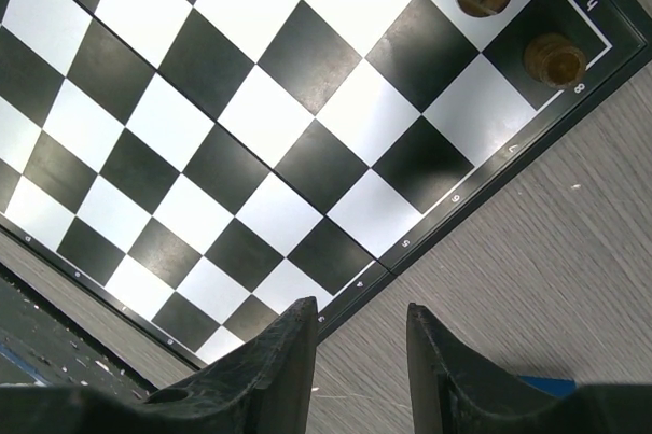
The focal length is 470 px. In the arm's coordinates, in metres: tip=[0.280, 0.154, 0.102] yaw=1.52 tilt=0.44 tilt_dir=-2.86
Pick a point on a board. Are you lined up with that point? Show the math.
Board: at (230, 153)
Where the gripper would land: (386, 223)
Offset right in the picture ≈ -0.072 m
Offset up in the picture ≈ 0.030 m
Picture right, in the arm's axes = (cos(yaw), sin(yaw)) = (cos(1.52), sin(1.52)) = (0.051, 0.999)
Picture up, in the arm's axes = (-sin(yaw), cos(yaw)) = (-0.999, 0.051)
Move = offset right · picture right + offset up · picture up = -0.072 · (0.051, 0.999) + 0.030 · (-0.999, 0.051) = (-0.034, -0.070) m
Goal = tip + move = (0.280, 0.154) + (-0.034, -0.070) = (0.246, 0.084) m
Length of the move = √((-0.034)² + (-0.070)²) = 0.078 m
Lined up (within 0.02 m)? 0.078 ≥ 0.02, so no
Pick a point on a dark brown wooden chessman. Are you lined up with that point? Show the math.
Dark brown wooden chessman: at (554, 58)
Where the gripper would land: (386, 223)
Offset right in the picture ≈ 0.055 m
Offset up in the picture ≈ 0.074 m
Picture right, in the arm's axes = (cos(yaw), sin(yaw)) = (cos(1.52), sin(1.52)) = (0.051, 0.999)
Picture up, in the arm's axes = (-sin(yaw), cos(yaw)) = (-0.999, 0.051)
Move = offset right · picture right + offset up · picture up = 0.055 · (0.051, 0.999) + 0.074 · (-0.999, 0.051) = (-0.071, 0.059) m
Goal = tip + move = (0.280, 0.154) + (-0.071, 0.059) = (0.209, 0.213) m
Length of the move = √((-0.071)² + 0.059²) = 0.092 m
Lined up (within 0.02 m)? 0.092 ≥ 0.02, so no
